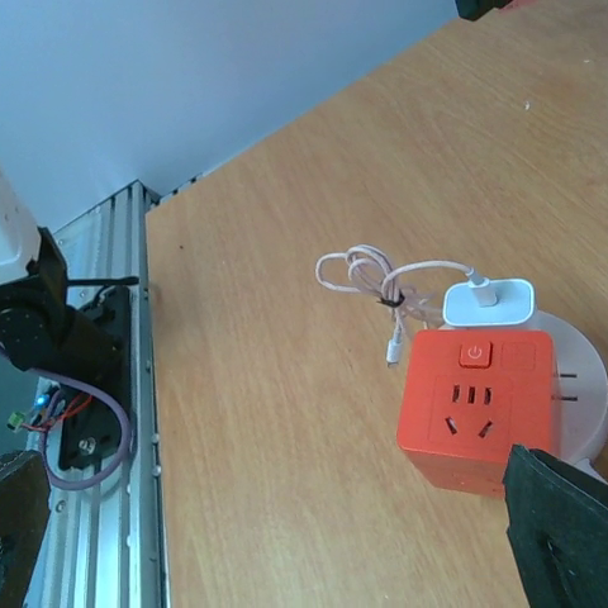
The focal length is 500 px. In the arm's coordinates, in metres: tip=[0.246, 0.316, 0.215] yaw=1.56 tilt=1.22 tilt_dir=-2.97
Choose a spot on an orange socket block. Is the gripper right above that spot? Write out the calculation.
Orange socket block: pixel (481, 392)
Going straight down, the gripper lands: below the image
Gap right in the image: about 0.039 m
Gap up in the image: about 0.072 m
Image right, in the arm's axes = (cos(yaw), sin(yaw)) = (cos(1.56), sin(1.56)) = (0.011, 1.000)
Image up, in the arm's axes = (-sin(yaw), cos(yaw)) = (-1.000, 0.011)
Move = gap right * image right + gap up * image up = 0.039 * (0.011, 1.000) + 0.072 * (-1.000, 0.011) = (-0.072, 0.040) m
Target = tip + move = (0.246, 0.316) + (-0.072, 0.040) = (0.174, 0.356) m
Length of the move = sqrt((-0.072)^2 + 0.040^2) = 0.082 m
Lined up (within 0.02 m)? 0.082 >= 0.02, so no
